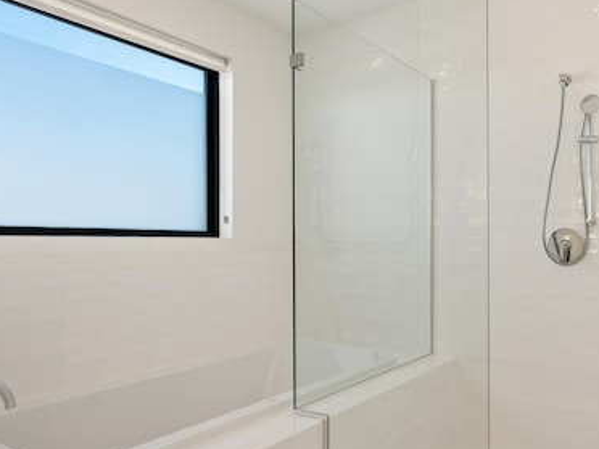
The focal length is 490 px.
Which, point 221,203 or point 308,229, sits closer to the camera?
point 308,229

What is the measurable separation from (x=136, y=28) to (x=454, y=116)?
1.79m

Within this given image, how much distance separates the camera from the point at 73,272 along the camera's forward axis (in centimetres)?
250

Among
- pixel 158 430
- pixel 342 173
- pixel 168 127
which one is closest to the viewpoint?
pixel 342 173

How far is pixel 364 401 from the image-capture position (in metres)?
1.96

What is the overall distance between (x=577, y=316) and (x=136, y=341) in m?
2.29

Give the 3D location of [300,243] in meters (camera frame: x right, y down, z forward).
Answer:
(0.01, 0.09, 2.23)

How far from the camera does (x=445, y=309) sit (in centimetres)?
195

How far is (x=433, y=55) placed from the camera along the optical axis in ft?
6.20

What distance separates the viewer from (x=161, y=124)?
312 cm

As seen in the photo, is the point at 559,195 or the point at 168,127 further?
the point at 168,127

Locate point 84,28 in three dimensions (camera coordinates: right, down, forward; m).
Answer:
(-1.05, -0.98, 2.74)

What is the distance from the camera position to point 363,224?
2.07 metres

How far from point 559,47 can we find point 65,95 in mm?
2520

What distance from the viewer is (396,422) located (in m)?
1.98

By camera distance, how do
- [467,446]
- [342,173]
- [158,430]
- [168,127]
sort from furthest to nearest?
1. [168,127]
2. [158,430]
3. [342,173]
4. [467,446]

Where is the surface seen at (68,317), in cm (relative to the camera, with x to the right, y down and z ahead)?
(-104, 44, 246)

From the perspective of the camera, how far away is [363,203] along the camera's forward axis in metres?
2.08

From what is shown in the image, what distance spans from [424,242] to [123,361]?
5.50ft

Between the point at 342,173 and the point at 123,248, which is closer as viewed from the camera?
the point at 342,173

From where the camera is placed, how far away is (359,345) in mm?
2121

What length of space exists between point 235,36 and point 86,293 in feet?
5.82

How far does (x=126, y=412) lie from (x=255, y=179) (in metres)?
1.55
